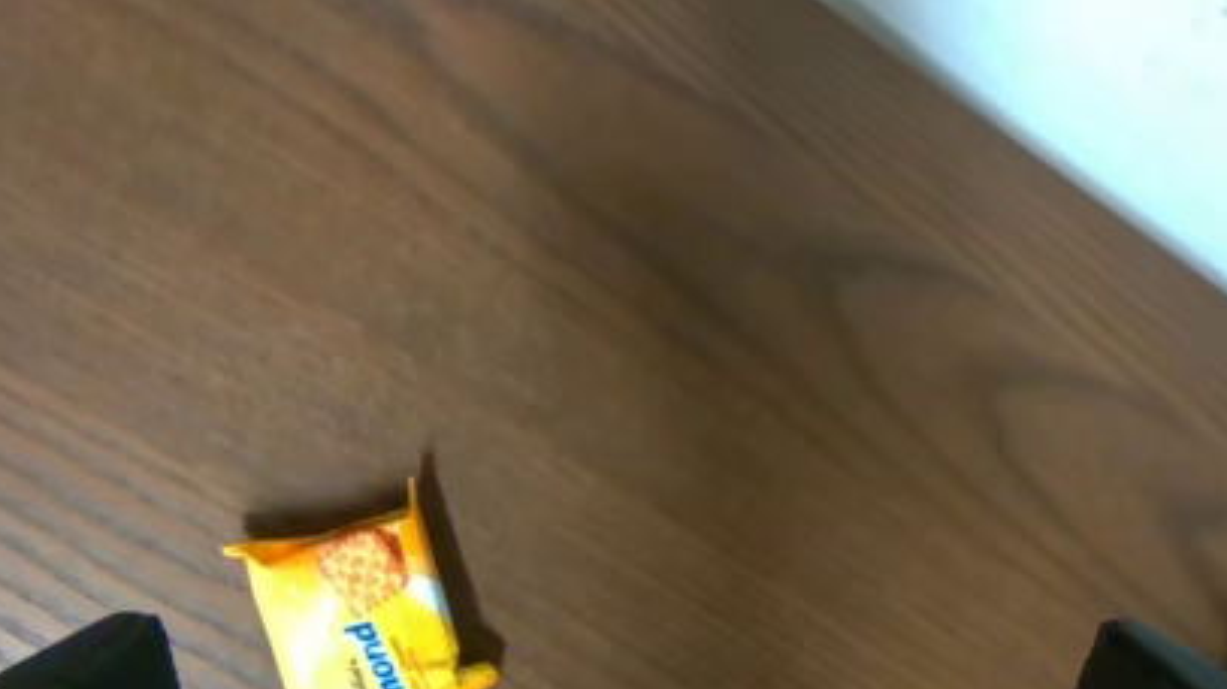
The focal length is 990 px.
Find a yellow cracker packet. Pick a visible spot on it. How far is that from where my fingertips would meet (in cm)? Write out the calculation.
Where the fingertips would meet: at (607, 669), depth ≈ 9.5 cm
Yellow cracker packet: at (379, 678), depth ≈ 29.3 cm
Forward = object depth - fingertip depth = 29.3 - 9.5 = 19.8 cm
Right of the fingertips ≈ -7.0 cm
Down from the fingertips ≈ 7.3 cm
Straight-line distance = sqrt(forward^2 + right^2 + down^2) = sqrt(19.8^2 + (-7.0)^2 + 7.3^2) = 22.2 cm
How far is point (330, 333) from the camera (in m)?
0.327
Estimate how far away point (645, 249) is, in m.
0.363
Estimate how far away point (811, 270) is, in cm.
38.1
